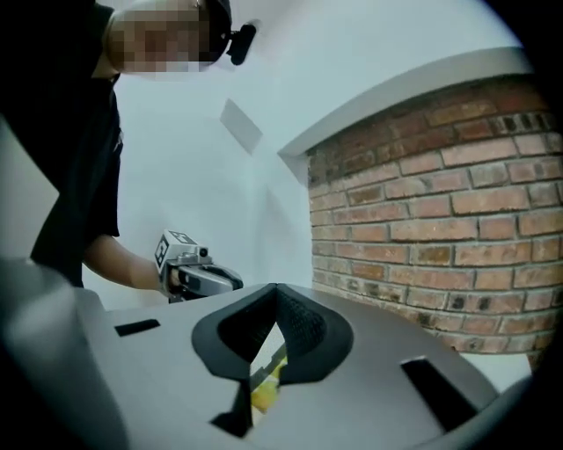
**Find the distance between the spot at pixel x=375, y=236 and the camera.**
35.1 centimetres.

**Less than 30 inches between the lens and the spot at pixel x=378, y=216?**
Yep.

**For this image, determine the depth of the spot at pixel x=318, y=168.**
52.9 centimetres.

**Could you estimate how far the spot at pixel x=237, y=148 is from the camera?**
58.0 centimetres.

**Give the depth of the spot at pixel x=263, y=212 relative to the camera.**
47.5 centimetres.

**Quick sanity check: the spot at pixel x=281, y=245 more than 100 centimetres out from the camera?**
Nope.

